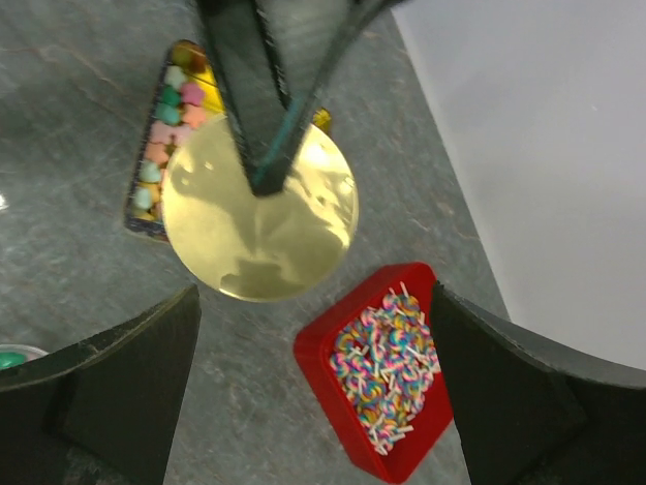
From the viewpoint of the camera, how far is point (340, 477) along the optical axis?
0.443 m

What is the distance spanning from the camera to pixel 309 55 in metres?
0.154

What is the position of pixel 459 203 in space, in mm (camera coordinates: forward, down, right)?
(624, -60, 211)

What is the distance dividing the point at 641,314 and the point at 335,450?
436mm

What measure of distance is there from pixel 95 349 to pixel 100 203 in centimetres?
29.6

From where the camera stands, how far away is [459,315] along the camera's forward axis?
0.392 feet

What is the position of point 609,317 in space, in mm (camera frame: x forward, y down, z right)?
(562, 106, 401)

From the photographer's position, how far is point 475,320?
109mm

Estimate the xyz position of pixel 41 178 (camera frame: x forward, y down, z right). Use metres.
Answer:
(0.321, -0.052, -0.227)

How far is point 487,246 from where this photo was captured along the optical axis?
64.7 centimetres

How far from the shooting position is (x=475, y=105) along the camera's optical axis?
0.575 m

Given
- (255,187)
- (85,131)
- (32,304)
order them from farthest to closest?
(85,131), (32,304), (255,187)

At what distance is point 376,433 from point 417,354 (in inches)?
4.36

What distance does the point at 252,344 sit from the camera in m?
0.405

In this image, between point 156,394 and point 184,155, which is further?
point 184,155

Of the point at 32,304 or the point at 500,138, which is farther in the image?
the point at 500,138

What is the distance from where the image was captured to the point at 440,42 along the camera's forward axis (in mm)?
574

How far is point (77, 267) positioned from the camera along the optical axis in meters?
0.327

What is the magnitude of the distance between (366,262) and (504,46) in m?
0.330

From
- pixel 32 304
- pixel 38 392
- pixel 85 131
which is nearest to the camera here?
pixel 38 392

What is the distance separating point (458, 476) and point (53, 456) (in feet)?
1.987

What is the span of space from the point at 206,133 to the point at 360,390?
363mm

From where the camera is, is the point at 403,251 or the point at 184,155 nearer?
the point at 184,155
